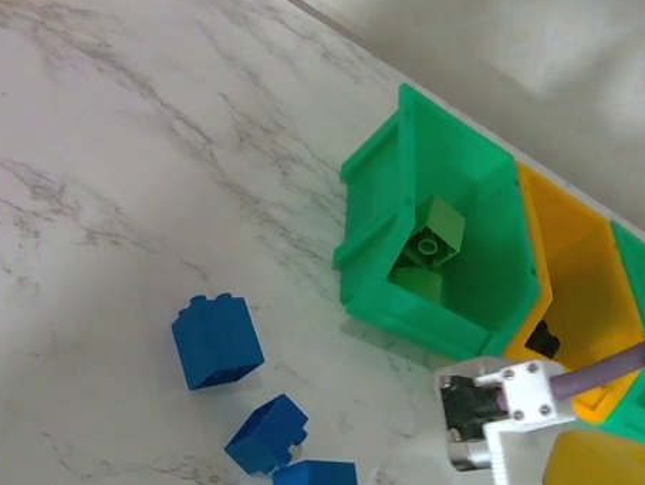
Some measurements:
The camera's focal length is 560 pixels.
With pixel x increasing to the right, is the image centre's x minus the green container at 425,157's x-coordinate negative or positive?
Negative
Poking the yellow container at 593,313 so it moves away from the image's vertical centre line: right or left side?
Left
